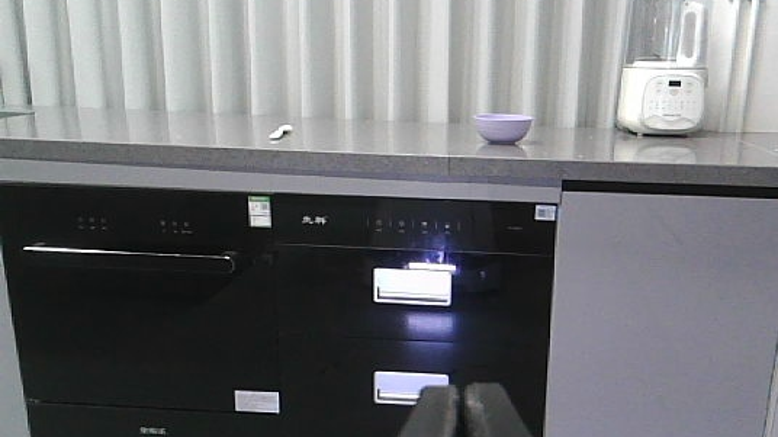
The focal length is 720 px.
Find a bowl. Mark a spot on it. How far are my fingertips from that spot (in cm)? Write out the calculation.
Where the fingertips would meet: pixel (464, 436), depth ≈ 12.0 cm
Bowl: pixel (501, 128), depth ≈ 155.5 cm
Ahead = object depth - fingertip depth = 155.5 - 12.0 = 143.5 cm
Right of the fingertips ≈ 8.2 cm
Down from the fingertips ≈ -30.8 cm
Total distance = √(ahead² + right² + down²) = √(143.5² + 8.2² + (-30.8)²) = 147.0 cm
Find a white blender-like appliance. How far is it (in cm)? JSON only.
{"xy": [662, 84], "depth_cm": 175.2}
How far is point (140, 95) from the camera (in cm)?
212.0
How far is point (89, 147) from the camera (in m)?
1.481
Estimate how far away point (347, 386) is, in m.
1.588
